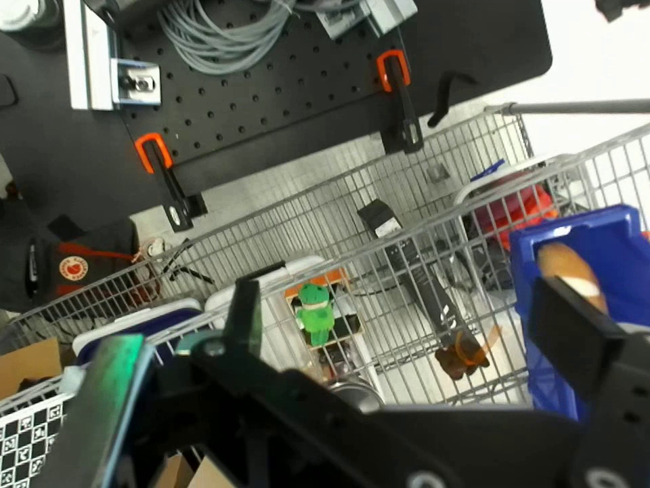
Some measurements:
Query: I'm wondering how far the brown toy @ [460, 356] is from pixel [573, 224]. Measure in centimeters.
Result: 20 centimetres
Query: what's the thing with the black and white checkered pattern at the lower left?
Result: it looks like a calibration board with printed markers on it.
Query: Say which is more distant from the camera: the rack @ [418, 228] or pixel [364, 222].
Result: pixel [364, 222]
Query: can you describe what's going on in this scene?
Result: a robot gripper is hovering over a wire cart or basket holding assorted items, including a small green plush toy. above it is a black table with a perforated board held on by clamps, with a coil of grey cable on top.
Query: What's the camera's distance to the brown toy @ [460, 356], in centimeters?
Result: 62 centimetres
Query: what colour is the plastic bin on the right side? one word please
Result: blue
